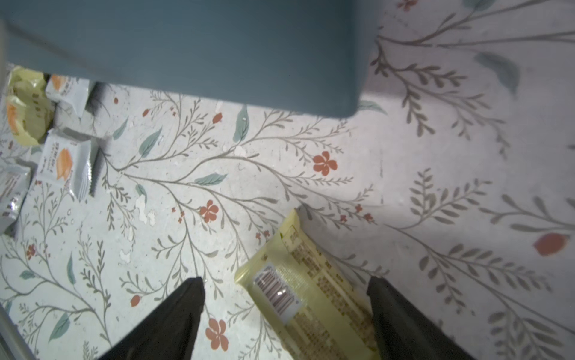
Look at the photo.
The spot at 148,331 is how far from the camera? Round it. Don't use digits.

Six centimetres

What margin of depth does the spot at 124,97 have over the spot at 167,298? Round it. Don't use digits.

Twelve centimetres

need distance the spot at 124,97 to the spot at 148,331
Round it. Don't use digits.

Twenty-two centimetres

What is the depth value of the spot at 426,277? Round it. Don't use digits.

Ten centimetres

distance from camera to the spot at 387,248? Round it. Don't use digits.

Eleven centimetres

In this picture, how far from the camera is the spot at 178,181? Round it. Don't use digits.

Sixteen centimetres

Depth estimate for the spot at 402,216, please. Round it. Don't use digits.

Eleven centimetres

